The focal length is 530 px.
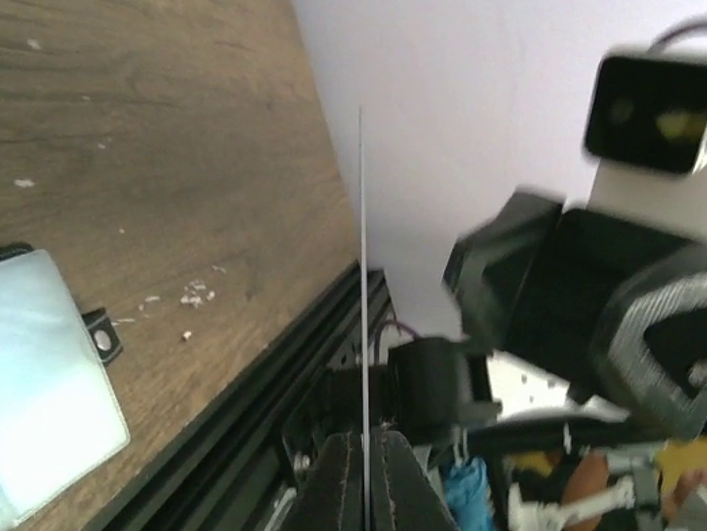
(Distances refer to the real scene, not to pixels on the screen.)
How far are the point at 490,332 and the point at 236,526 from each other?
23.9 centimetres

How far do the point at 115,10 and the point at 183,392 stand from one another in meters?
0.246

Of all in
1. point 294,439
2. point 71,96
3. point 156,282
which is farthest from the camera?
point 294,439

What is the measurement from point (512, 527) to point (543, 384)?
1.044 metres

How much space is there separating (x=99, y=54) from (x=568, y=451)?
0.752 metres

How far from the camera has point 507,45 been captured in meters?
0.657

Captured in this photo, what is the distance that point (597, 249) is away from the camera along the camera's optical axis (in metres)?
0.200

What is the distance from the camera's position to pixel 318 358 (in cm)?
51.1

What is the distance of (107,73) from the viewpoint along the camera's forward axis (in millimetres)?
321

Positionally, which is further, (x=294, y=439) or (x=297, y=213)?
(x=297, y=213)

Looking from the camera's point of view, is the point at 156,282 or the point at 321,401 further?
the point at 321,401

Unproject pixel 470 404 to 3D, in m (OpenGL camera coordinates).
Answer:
(0.093, -0.110, -0.419)

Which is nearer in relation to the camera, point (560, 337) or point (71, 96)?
point (560, 337)

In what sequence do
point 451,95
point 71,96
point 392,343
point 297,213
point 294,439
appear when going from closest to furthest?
1. point 71,96
2. point 294,439
3. point 297,213
4. point 451,95
5. point 392,343

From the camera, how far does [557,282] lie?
215 mm

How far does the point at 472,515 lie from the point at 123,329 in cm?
74.6

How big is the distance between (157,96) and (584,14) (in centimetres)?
52.1

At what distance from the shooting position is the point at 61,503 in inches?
9.24

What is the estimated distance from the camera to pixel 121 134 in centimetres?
32.2

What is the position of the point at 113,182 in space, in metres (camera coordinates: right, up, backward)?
(-0.138, 0.048, -0.307)

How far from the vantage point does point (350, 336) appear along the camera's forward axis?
58.9 centimetres

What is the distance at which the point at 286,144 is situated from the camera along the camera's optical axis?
0.553 meters

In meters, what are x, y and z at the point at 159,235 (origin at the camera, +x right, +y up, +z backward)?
(-0.122, 0.019, -0.335)
